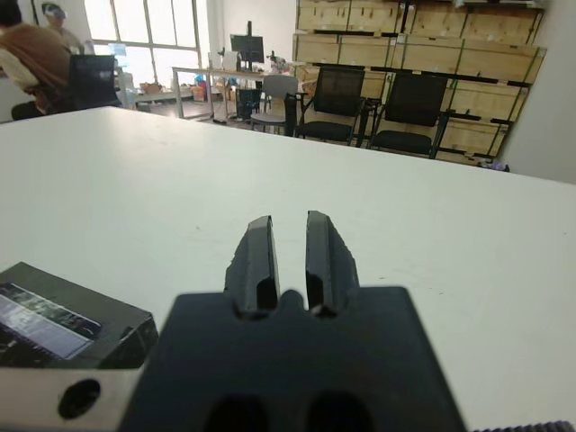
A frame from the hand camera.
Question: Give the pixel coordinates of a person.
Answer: (31, 54)

